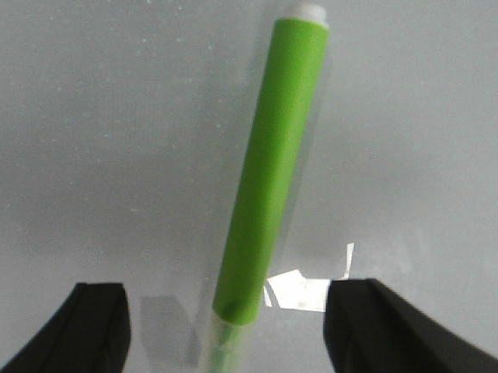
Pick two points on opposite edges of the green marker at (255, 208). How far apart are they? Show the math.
True size: about 1.5 cm
Edge pixels: (235, 204), (282, 215)
Apparent size = sqrt((282 - 235)^2 + (215 - 204)^2) = 48 px
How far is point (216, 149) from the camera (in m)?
0.14
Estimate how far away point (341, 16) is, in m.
0.13
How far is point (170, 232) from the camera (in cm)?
14.5
